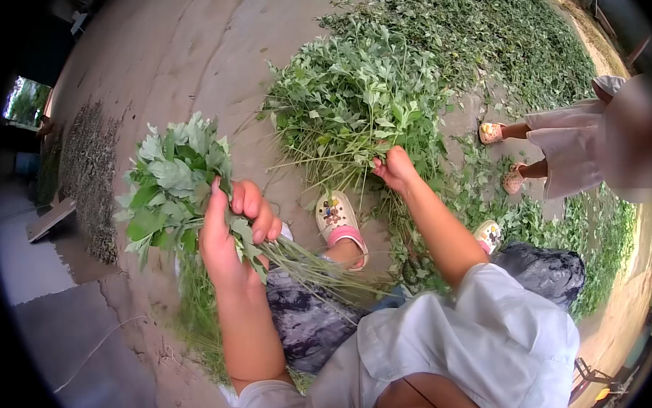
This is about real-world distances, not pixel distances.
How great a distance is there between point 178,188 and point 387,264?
678mm

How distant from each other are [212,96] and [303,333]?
89.1 centimetres

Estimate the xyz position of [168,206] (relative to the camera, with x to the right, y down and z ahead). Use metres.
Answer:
(-0.126, 0.003, 0.150)

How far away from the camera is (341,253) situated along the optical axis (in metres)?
0.62

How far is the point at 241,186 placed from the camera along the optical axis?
192 mm

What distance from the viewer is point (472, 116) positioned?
0.66 meters

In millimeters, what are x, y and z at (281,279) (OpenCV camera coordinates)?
(-76, 125, 360)

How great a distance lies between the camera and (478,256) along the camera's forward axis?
12.05 inches

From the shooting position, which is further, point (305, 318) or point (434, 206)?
point (434, 206)

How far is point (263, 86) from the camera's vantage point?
0.74 m

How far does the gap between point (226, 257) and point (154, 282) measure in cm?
102.4

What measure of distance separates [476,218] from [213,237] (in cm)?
77.7

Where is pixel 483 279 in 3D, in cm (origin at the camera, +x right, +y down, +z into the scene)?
(18.2, 9.0, 20.8)

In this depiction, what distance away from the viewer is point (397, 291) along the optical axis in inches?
26.70

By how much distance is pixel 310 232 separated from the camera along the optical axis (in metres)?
0.74

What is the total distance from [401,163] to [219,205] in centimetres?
33.2

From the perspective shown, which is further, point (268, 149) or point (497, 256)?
point (268, 149)

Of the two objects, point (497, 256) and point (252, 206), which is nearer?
point (252, 206)

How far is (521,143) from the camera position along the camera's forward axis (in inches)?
24.32

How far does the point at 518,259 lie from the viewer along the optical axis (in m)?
0.37

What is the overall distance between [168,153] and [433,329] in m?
0.32

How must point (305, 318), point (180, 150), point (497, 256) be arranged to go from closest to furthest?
point (180, 150), point (305, 318), point (497, 256)

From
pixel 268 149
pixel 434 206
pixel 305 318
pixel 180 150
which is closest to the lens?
pixel 180 150
